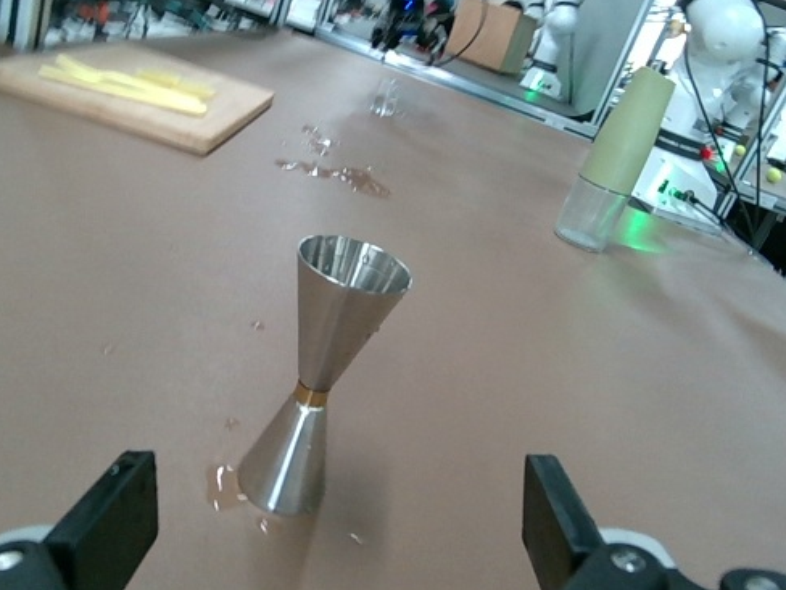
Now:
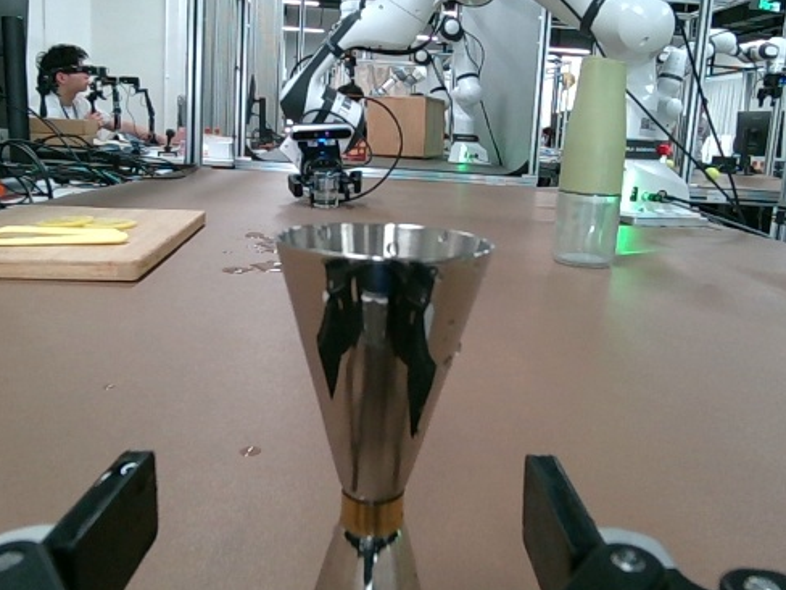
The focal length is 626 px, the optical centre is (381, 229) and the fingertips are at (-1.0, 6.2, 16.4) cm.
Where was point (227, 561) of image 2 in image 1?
[228, 390]
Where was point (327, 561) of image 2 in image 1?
[282, 409]
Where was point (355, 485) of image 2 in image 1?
[302, 377]
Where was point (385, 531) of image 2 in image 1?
[314, 405]
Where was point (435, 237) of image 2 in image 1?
[384, 268]
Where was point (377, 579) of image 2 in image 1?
[304, 427]
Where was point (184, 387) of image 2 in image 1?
[224, 264]
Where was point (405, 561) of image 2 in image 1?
[320, 423]
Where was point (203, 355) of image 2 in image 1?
[243, 240]
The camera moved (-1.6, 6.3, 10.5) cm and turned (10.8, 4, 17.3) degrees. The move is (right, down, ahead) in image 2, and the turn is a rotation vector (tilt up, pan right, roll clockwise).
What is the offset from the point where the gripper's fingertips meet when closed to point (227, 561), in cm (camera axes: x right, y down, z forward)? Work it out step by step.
Match in image 1: (228, 390)
Lens distortion: small, but the parallax is too slight for a reliable depth
Depth ~ 19.8 cm
Right of the camera = (x - centre x) * depth / focal length = (227 - 381) * 19.8 / 626 = -4.9 cm
Down from the camera = (y - centre y) * depth / focal length = (561 - 229) * 19.8 / 626 = 10.5 cm
Offset = (right, down, depth) - fingertips = (-4.9, 10.5, 19.8) - (-1.0, 6.2, 16.4) = (-3.9, 4.3, 3.4) cm
Between the fingers? no
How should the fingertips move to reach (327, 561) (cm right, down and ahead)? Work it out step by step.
Match in image 1: (282, 409)
Lens distortion: small, but the parallax is too slight for a reliable depth
Depth ~ 15.9 cm
Right of the camera = (x - centre x) * depth / focal length = (327 - 381) * 15.9 / 626 = -1.4 cm
Down from the camera = (y - centre y) * depth / focal length = (561 - 229) * 15.9 / 626 = 8.4 cm
Offset = (right, down, depth) - fingertips = (-1.4, 8.4, 15.9) - (-1.0, 6.2, 16.4) = (-0.4, 2.2, -0.5) cm
Between the fingers? no
